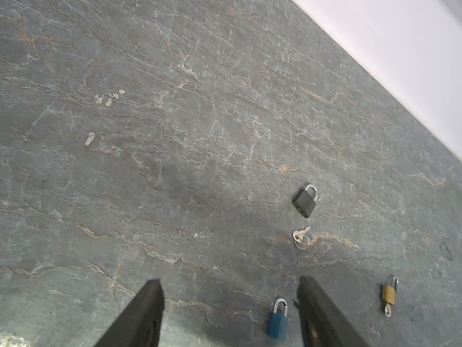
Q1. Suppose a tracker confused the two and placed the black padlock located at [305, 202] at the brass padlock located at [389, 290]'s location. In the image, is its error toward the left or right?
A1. right

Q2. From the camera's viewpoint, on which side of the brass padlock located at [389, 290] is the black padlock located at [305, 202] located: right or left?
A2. left

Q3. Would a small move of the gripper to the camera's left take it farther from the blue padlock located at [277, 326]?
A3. yes

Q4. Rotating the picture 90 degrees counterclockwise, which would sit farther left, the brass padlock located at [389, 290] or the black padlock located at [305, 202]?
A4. the black padlock

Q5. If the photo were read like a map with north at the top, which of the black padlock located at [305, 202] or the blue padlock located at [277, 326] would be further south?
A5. the blue padlock

